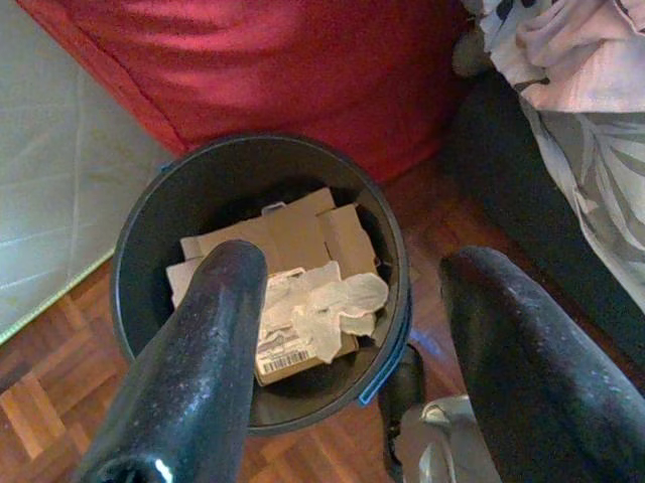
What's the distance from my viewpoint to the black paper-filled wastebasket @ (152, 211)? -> 42.3 centimeters
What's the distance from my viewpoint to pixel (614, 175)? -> 35.6 centimeters
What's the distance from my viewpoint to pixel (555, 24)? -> 28.7 centimeters
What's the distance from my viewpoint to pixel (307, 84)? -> 40.8 centimeters
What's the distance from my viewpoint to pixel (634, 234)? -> 37.4 centimeters
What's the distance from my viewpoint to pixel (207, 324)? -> 6.6 centimeters
